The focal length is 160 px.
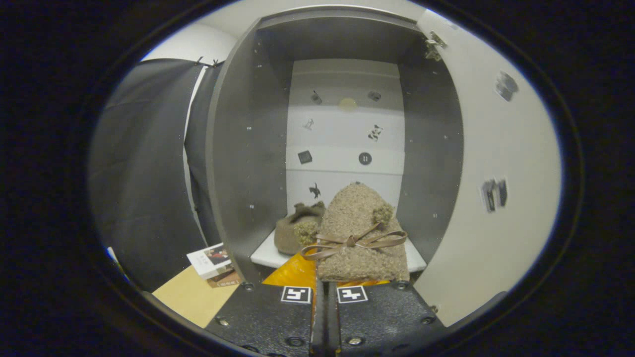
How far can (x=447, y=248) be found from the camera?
187mm

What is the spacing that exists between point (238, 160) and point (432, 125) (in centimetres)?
38.3

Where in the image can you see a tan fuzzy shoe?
(362, 233)

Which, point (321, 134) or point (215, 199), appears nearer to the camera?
point (215, 199)

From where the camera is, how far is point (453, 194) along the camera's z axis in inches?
7.85

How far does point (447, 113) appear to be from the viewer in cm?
19.4

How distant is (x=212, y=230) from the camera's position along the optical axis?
79.3 centimetres

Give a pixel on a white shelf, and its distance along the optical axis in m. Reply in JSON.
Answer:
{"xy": [265, 255], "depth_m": 0.278}

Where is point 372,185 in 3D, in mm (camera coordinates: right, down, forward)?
(146, 3, 461)

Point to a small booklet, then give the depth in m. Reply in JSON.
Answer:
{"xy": [211, 259], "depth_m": 0.453}

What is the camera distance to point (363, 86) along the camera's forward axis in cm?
41.0

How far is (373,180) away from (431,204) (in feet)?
0.69

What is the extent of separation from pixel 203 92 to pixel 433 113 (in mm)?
1229

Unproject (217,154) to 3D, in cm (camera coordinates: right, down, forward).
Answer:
(-15.4, -5.1, 19.9)

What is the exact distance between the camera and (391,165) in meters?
0.44

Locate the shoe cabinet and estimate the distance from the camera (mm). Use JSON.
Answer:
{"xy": [248, 148], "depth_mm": 280}

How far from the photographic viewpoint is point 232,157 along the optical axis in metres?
0.23

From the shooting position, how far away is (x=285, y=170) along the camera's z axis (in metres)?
0.48

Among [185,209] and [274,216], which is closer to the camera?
[274,216]

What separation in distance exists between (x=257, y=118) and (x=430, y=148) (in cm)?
36.8

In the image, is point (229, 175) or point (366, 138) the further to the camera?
point (366, 138)
